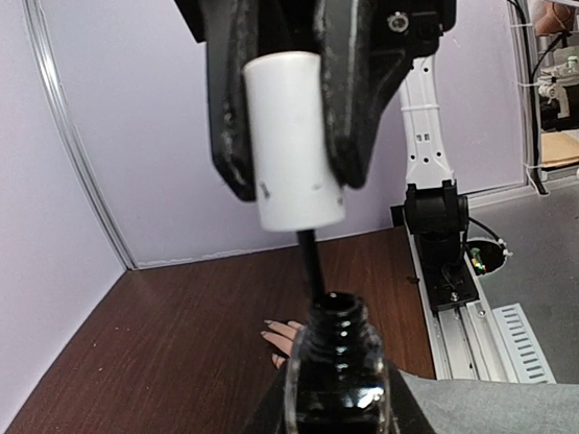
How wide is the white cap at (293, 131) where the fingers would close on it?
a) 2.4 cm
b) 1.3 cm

b

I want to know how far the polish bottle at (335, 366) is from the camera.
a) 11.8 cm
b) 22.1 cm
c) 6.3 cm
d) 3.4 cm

c

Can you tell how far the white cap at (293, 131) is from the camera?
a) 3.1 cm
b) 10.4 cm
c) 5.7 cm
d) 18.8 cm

c

